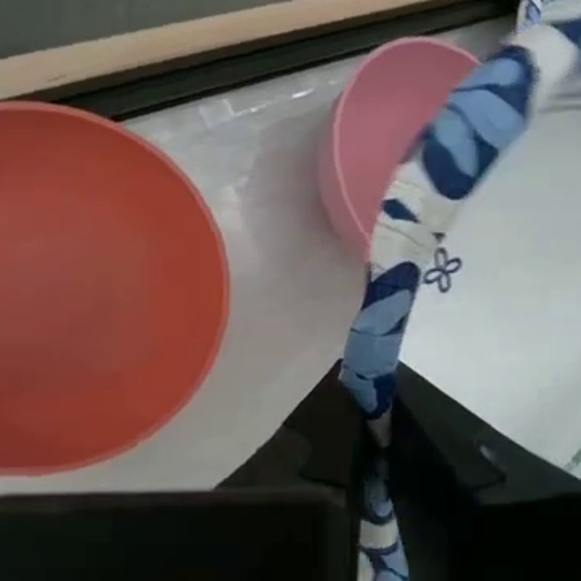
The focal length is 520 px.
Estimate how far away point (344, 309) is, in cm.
35.5
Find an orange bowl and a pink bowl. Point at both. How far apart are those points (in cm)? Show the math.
Orange bowl: pixel (18, 268), depth ≈ 26.4 cm
Pink bowl: pixel (409, 73), depth ≈ 33.1 cm
Offset across the image ≈ 24.5 cm
Depth offset = 33.1 - 26.4 = 6.7 cm
Distance = sqrt(offset across the image^2 + depth offset^2) = sqrt(24.5^2 + 6.7^2) = 25.4 cm
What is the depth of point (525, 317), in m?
0.161
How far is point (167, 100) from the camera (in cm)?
30.3
